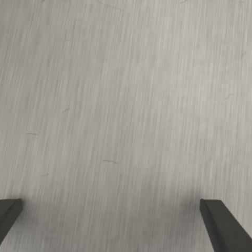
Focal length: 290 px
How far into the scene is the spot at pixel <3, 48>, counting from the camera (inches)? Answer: about 5.2 inches
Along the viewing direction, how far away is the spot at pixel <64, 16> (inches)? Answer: about 5.3 inches
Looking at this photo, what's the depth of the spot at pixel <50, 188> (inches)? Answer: about 4.8 inches
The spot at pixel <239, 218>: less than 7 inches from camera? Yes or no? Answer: yes
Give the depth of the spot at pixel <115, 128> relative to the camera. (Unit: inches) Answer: about 5.0 inches
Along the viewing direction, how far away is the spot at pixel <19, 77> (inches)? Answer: about 5.1 inches
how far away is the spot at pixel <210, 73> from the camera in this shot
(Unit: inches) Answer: about 5.3 inches
